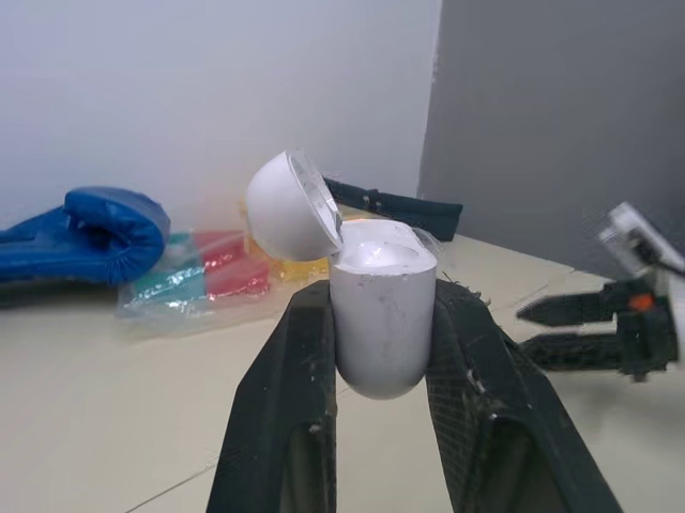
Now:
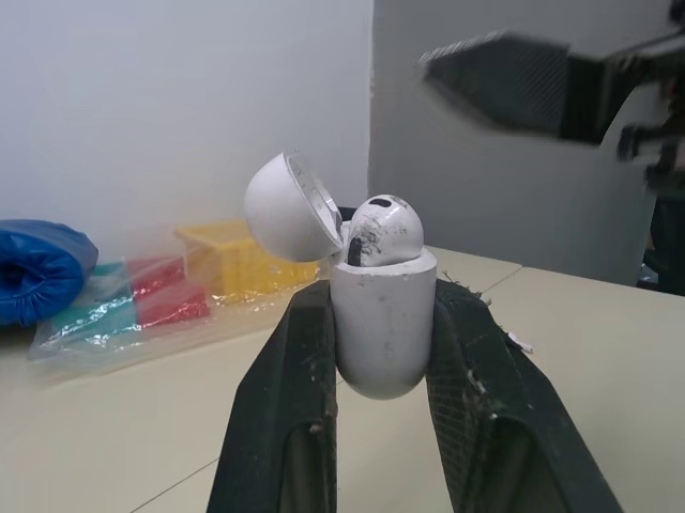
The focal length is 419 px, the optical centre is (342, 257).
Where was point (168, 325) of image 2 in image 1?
[237, 297]
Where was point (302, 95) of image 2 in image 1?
[368, 79]
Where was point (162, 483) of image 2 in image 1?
hidden
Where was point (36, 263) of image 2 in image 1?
[126, 230]
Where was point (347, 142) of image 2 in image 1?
[407, 129]
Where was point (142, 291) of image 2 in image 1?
[214, 263]
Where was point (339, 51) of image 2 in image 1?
[408, 36]
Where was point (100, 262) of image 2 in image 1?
[171, 231]
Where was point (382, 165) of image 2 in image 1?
[441, 153]
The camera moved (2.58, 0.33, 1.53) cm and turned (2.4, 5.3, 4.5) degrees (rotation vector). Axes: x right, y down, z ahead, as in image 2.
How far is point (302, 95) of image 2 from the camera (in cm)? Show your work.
Same point in image 1: (368, 79)
Lens distortion: small
Without the rotation = (368, 79) rotated by (-2.4, -5.3, -4.5) degrees = (316, 99)
Disparity in x = 316 - 302 = 14 px
Pixels from centre = 316 - 342 = -26 px
Depth = (focal length * move right - pixels from centre * move ahead) / disparity = (419 * 2.58 - (-26) * 1.53) / 14 = (1081.02 - (-39.78)) / 14 = 1120.8 / 14 = 80.1 cm
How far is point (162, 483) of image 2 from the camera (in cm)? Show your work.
Same point in image 1: hidden, so can't triangulate
Estimated depth ~ 23.4 cm
